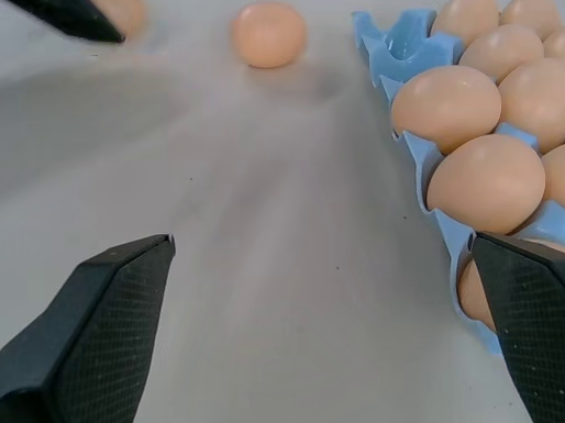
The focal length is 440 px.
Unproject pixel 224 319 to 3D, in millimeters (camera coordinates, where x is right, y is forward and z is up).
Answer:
(-22, 172, -42)

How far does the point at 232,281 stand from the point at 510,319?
0.393 feet

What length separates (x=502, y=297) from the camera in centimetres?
8.8

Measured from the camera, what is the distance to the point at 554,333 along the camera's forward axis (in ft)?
0.23

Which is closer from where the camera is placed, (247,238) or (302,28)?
(247,238)

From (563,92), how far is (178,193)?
0.19 metres

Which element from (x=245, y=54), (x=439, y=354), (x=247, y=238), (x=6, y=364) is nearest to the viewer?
(x=6, y=364)

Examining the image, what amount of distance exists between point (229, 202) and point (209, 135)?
0.172 feet

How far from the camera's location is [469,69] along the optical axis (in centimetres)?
19.3

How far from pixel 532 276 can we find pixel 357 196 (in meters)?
0.14

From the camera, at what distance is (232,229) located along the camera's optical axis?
0.660 feet

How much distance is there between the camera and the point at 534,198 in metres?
0.16

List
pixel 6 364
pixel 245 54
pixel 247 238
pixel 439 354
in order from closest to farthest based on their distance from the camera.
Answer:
1. pixel 6 364
2. pixel 439 354
3. pixel 247 238
4. pixel 245 54

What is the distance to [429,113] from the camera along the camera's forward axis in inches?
7.47

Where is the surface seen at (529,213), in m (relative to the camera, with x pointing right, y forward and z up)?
(0.097, 0.164, -0.001)

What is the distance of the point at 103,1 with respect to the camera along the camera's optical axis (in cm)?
25.3

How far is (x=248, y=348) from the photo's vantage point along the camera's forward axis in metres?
0.16

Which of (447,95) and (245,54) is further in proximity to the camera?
(245,54)

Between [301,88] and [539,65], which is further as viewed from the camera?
[301,88]

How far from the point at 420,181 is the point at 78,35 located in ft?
0.68

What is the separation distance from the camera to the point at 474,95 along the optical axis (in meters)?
0.19

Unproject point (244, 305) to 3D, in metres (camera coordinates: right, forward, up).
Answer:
(-0.015, 0.176, -0.038)

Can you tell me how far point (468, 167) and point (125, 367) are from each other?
0.14 metres
